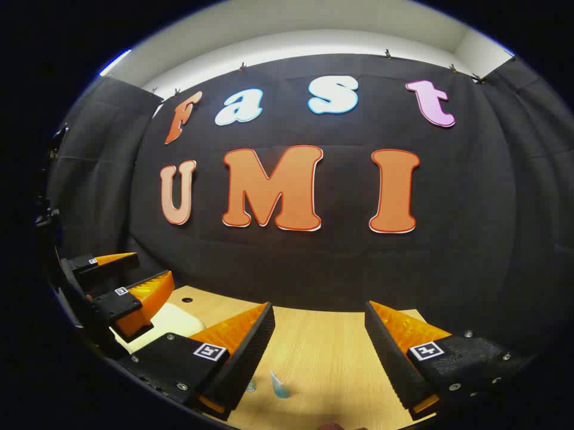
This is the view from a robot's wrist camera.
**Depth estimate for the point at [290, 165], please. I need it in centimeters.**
59.6 cm.

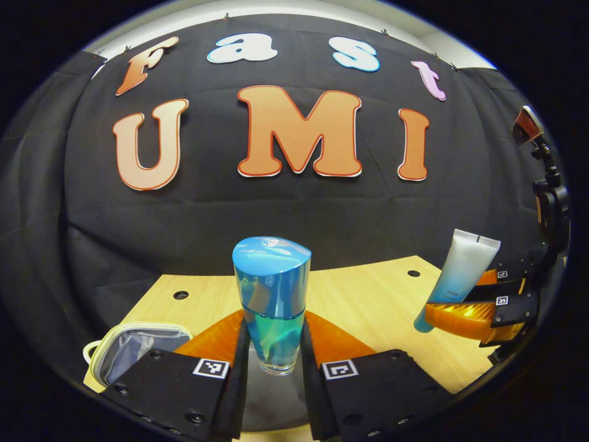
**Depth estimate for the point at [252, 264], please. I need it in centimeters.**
8.9 cm.

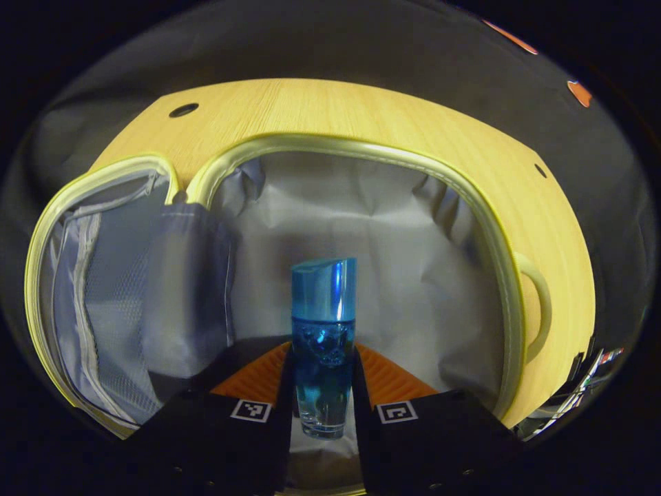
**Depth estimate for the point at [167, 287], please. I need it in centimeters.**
8.9 cm.

